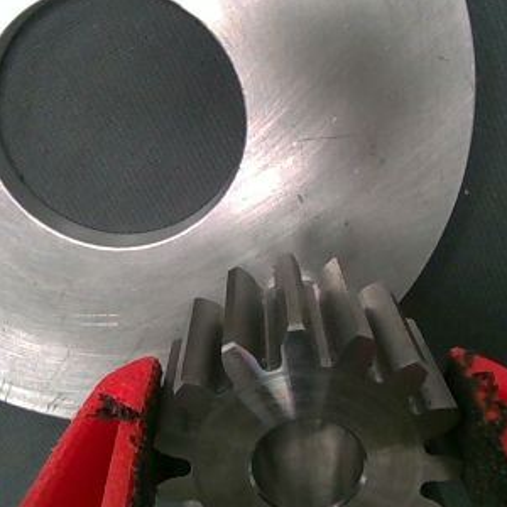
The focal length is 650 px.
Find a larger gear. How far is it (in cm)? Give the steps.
Pixel: (306, 394)
Opposite edges: (164, 409), (445, 432)
Apparent size = sqrt((445 - 164)^2 + (432 - 409)^2) = 282 px
Actual size: about 3.7 cm
Distance = focal length * actual size / apparent size = 650 * 3.7 / 282 = 8.5 cm
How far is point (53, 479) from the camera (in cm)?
7.0
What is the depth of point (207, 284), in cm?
13.1
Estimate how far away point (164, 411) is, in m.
0.084
